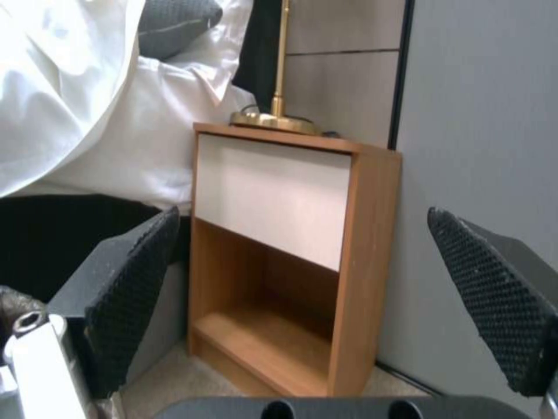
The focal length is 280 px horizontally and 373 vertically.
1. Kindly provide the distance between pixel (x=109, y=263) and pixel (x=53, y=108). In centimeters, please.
About 42.6 cm.
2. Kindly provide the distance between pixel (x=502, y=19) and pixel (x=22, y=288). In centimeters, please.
About 97.4 cm.
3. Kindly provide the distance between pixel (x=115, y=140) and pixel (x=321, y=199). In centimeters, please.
About 39.6 cm.
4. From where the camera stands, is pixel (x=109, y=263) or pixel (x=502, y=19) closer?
Pixel (x=109, y=263).
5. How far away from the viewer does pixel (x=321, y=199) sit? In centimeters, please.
About 49.0 cm.
